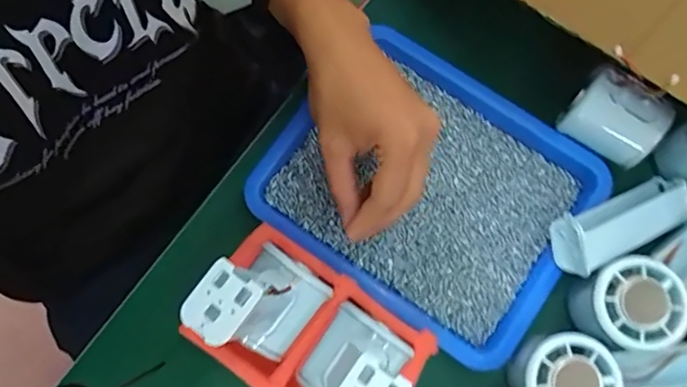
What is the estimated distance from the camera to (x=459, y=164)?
0.403 meters

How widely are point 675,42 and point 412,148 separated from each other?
0.205 meters

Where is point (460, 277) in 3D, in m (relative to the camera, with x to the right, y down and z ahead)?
(0.084, 0.060, 0.386)

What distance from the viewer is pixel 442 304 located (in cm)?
38.1

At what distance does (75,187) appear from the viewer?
0.418 meters

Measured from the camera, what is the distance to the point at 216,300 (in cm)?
23.4

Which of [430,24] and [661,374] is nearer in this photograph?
[661,374]

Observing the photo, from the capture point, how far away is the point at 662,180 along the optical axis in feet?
1.270

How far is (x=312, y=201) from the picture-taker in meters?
0.395

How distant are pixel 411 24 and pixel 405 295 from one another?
226 millimetres

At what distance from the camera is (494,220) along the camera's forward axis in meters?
0.397

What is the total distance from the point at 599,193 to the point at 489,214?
3.14 inches

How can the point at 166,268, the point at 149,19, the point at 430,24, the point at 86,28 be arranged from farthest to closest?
the point at 430,24 > the point at 166,268 > the point at 149,19 > the point at 86,28

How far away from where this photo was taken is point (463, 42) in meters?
0.442

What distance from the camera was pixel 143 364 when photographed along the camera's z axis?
0.376 metres

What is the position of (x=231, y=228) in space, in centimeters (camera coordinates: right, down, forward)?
(-8.1, 2.5, 38.7)

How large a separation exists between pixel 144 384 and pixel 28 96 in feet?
0.668

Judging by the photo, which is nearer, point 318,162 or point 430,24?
point 318,162

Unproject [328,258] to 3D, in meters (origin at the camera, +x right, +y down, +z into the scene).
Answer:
(-0.010, 0.045, 0.369)

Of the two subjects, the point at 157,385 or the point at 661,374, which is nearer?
the point at 661,374

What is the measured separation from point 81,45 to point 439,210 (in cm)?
26.2

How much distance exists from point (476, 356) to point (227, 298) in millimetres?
199

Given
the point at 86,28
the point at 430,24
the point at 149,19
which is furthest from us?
the point at 430,24
